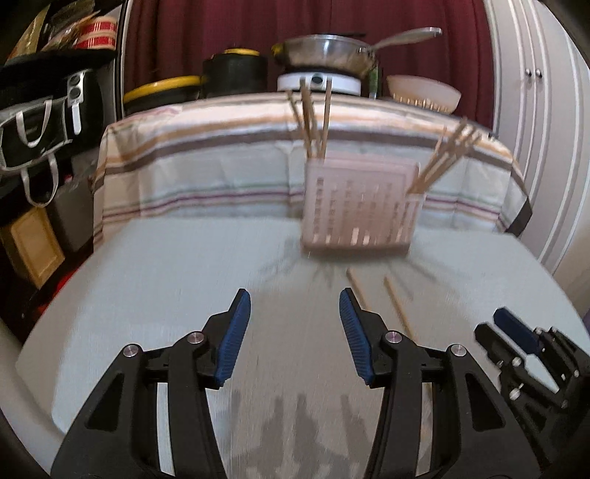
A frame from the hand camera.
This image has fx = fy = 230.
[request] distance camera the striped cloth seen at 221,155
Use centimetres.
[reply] about 46.9 cm
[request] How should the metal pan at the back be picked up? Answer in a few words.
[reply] By its long handle, keeping it level.
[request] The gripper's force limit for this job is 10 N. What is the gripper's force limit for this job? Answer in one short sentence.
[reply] The force limit is 10 N.
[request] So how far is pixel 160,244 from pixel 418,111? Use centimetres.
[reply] about 64.6 cm
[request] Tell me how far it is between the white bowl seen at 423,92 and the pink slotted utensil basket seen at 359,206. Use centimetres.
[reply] about 42.7 cm
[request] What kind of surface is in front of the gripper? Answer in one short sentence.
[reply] It is a smooth, pale tabletop.
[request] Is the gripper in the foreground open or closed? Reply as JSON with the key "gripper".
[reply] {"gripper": "open"}
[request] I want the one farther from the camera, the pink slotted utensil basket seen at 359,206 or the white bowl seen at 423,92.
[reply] the white bowl
